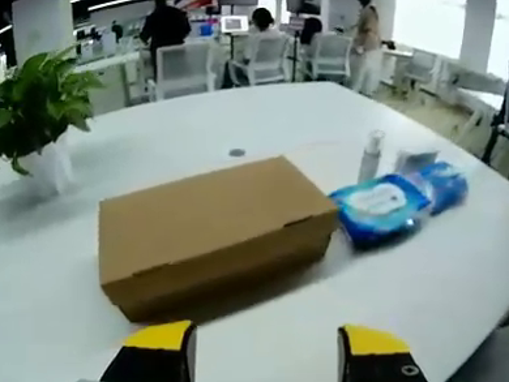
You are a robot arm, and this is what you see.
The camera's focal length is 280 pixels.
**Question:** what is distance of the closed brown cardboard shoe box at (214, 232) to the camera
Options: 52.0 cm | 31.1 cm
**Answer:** 31.1 cm

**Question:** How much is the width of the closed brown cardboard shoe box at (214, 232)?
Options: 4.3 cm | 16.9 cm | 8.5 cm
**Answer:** 16.9 cm

